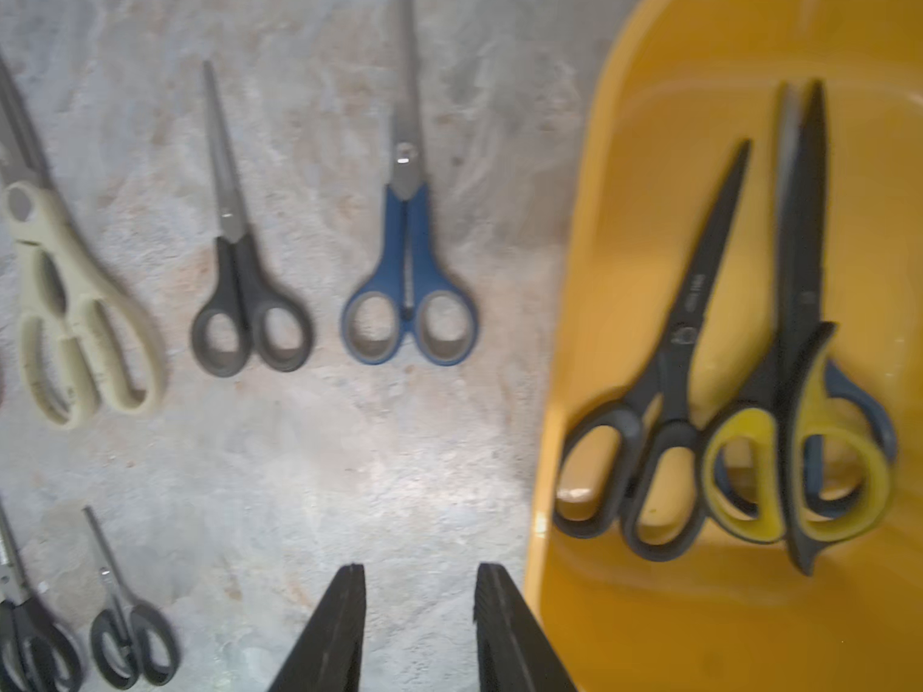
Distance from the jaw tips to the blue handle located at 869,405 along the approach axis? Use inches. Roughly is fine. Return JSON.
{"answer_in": 3}

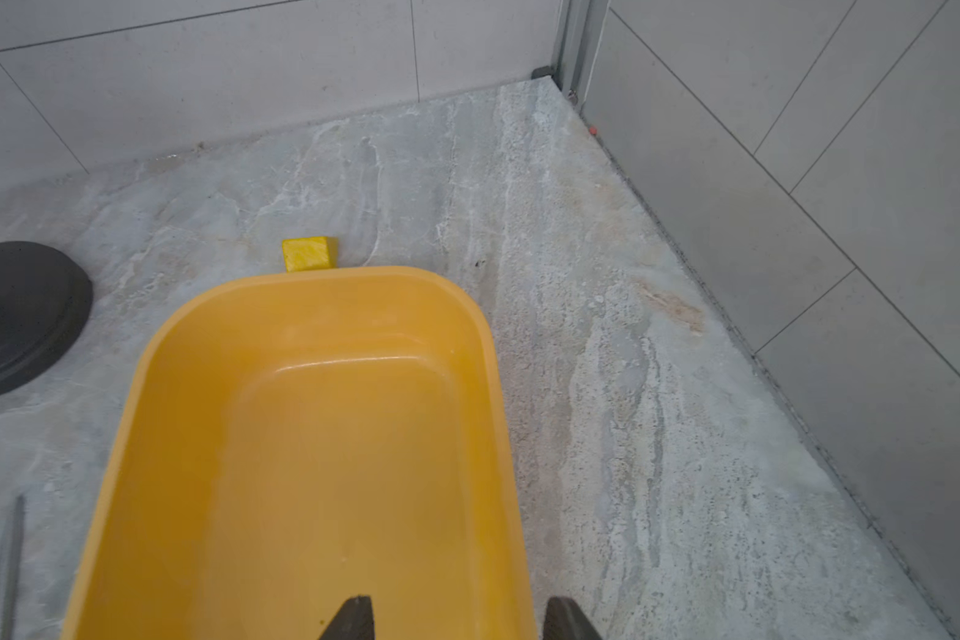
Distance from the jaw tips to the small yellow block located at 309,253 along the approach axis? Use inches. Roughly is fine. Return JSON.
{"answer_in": 9}

